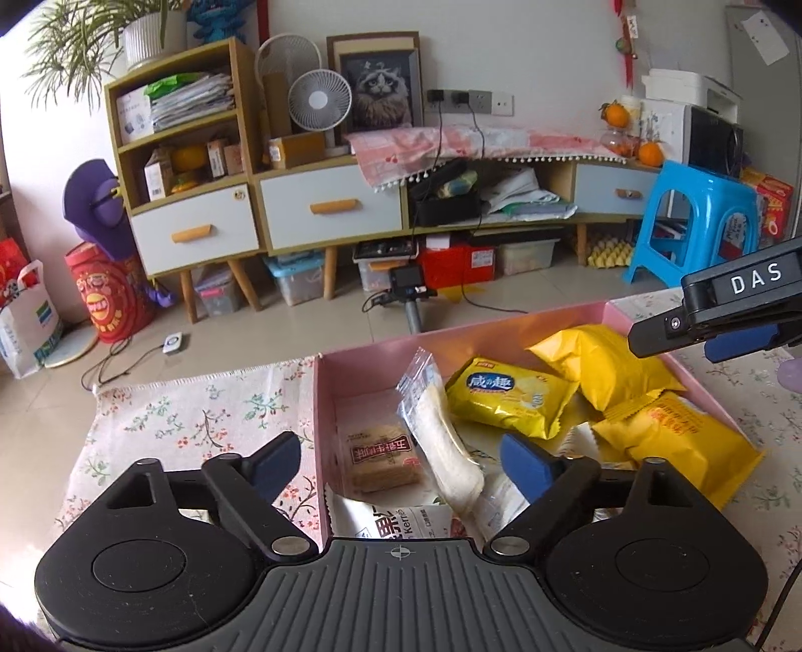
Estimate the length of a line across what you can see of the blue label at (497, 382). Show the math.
Physical span ≈ 3.4 cm
Endpoints: (467, 379), (514, 384)
Span in pixels = √((514 − 467)² + (384 − 379)²) = 47 px
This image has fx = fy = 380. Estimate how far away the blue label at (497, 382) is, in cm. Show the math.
Depth = focal length × physical span ÷ span in pixels = 380 × 3.4 ÷ 47 = 27.5 cm
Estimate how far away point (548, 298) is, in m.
1.06
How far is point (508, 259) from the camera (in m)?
1.14
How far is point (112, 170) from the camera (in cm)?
85.8
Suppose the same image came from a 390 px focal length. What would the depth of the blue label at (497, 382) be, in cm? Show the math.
Depth = focal length × physical span ÷ span in pixels = 390 × 3.4 ÷ 47 = 28.2 cm
